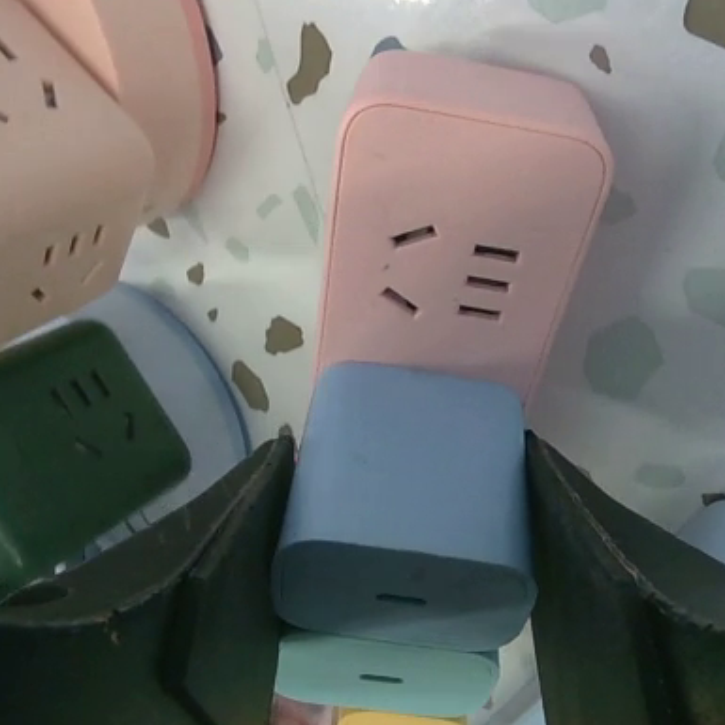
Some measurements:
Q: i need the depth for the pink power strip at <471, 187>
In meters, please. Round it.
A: Close to 0.12 meters.
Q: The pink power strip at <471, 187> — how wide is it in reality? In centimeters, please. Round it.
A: Approximately 4 centimeters.
